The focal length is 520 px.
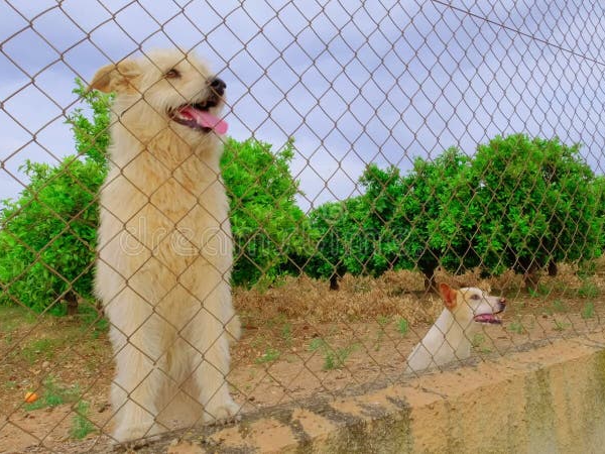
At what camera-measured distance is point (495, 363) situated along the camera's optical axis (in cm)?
272

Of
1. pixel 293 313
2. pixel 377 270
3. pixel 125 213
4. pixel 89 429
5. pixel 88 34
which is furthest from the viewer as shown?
pixel 377 270

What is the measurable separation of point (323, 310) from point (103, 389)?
3.74 metres

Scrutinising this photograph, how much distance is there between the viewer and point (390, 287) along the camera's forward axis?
1035 centimetres

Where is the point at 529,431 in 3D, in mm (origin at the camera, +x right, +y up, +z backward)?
(1105, -996, -2601)

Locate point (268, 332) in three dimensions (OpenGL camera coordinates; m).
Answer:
(-0.48, -1.49, -7.30)

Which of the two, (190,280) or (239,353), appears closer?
(190,280)

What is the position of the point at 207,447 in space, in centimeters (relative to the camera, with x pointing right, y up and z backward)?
(-33, -77, -180)

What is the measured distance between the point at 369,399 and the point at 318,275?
32.5 ft

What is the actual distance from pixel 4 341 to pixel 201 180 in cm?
650

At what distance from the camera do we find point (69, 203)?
19.7ft

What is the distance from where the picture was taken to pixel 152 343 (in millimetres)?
2252

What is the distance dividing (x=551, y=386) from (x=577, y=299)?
7.45 m

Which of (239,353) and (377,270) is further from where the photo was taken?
(377,270)

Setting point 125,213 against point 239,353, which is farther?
point 239,353

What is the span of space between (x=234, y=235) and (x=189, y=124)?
3.87 metres

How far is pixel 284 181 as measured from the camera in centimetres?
710

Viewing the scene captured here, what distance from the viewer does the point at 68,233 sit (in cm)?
612

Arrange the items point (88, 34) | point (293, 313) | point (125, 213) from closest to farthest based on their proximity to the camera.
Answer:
1. point (88, 34)
2. point (125, 213)
3. point (293, 313)

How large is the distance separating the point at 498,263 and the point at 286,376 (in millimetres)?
4043

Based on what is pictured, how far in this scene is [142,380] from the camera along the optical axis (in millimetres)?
2134

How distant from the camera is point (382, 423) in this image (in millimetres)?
2095

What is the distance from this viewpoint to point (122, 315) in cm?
218
